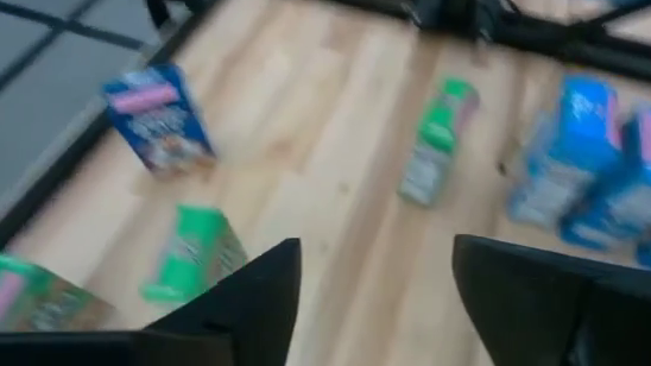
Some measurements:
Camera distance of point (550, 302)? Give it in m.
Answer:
Approximately 0.063m
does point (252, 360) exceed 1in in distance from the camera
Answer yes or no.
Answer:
Yes
